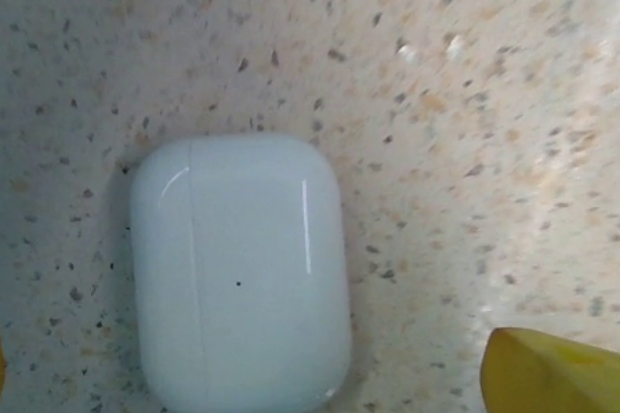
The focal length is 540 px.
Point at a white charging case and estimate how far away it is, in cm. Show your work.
Location: (240, 276)
Edge pixels: (135, 285), (346, 269)
Size in the image = √((346 - 135)² + (285 - 269)²) = 212 px
True size ≈ 4.4 cm
Distance = focal length · true size / size in the image = 540 · 4.4 / 212 = 11.2 cm
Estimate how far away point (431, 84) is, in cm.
12.5
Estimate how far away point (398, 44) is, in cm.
12.6
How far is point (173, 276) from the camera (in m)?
0.111
